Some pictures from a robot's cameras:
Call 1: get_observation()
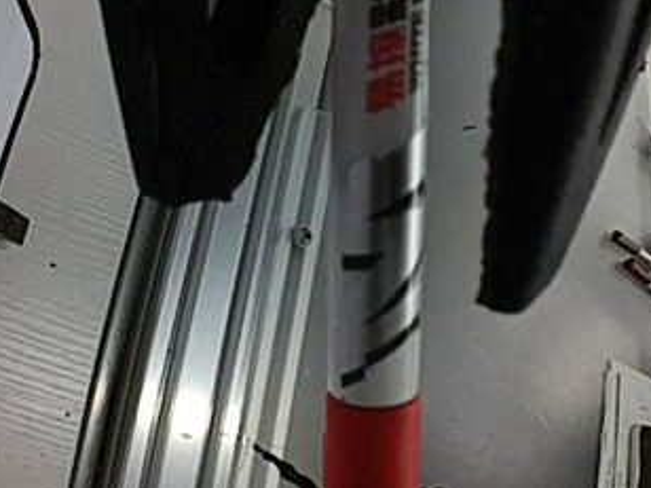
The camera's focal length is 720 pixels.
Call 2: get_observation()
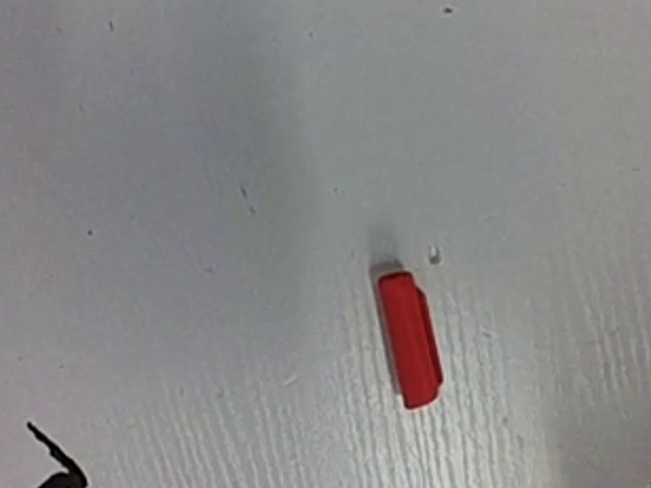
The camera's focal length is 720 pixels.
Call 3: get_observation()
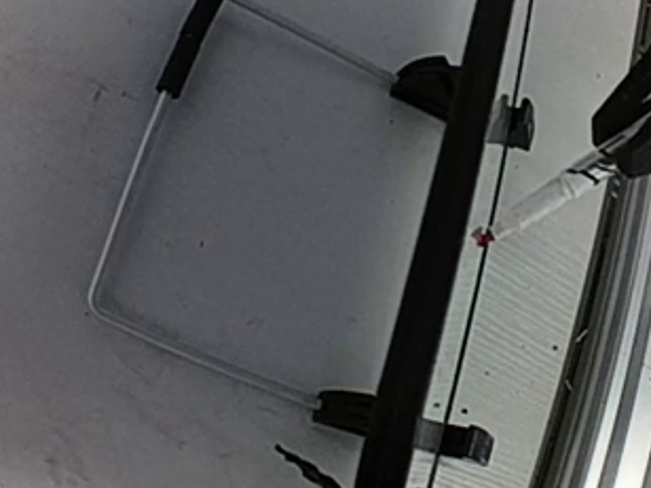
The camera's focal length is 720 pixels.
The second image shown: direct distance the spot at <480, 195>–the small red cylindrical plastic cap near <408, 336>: 5.1 cm
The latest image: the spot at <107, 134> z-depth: 27.8 cm
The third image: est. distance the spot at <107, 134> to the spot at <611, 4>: 33.4 cm
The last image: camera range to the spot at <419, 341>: 8.4 cm
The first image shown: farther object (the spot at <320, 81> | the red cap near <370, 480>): the spot at <320, 81>
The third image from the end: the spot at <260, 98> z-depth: 8.9 cm
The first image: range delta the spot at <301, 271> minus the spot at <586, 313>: -18.1 cm
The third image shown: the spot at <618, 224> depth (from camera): 37.5 cm
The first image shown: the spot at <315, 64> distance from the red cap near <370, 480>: 40.6 cm
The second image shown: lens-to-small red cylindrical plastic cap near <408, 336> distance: 22.3 cm
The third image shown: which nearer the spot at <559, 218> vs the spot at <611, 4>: the spot at <559, 218>
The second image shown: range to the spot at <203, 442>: 22.3 cm
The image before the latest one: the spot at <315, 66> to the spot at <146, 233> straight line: 7.3 cm
